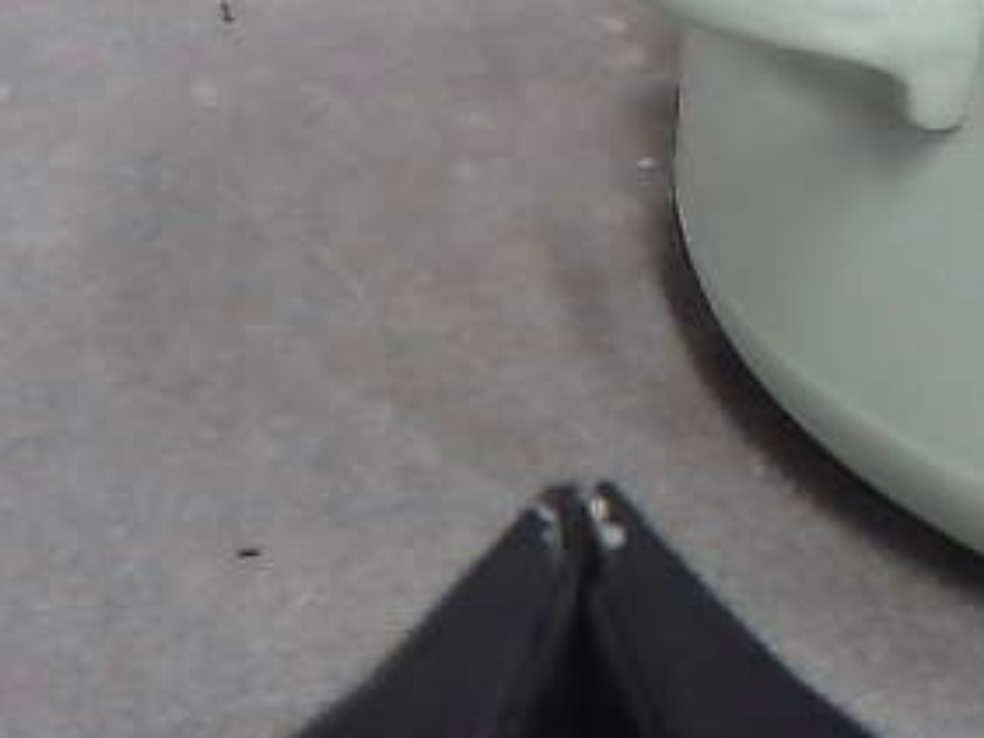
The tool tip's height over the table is 11.7 cm.
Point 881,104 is 9.6 cm above the table.
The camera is 21.1 cm above the table.
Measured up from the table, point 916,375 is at 4.9 cm.
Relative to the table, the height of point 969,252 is 7.7 cm.
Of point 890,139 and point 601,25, point 890,139 is higher.
